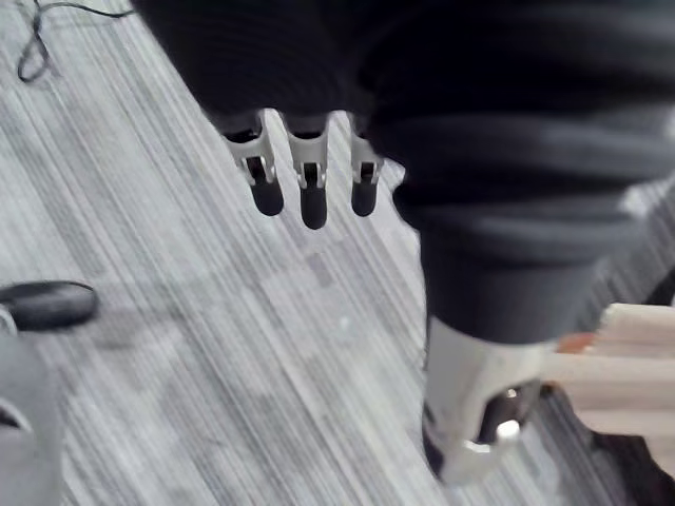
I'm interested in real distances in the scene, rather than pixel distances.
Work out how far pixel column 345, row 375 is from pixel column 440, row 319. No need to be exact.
About 57 centimeters.

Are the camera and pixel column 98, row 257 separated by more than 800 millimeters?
No.

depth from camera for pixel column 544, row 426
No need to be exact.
About 75 centimeters.

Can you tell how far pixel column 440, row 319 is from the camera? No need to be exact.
About 7 centimeters.

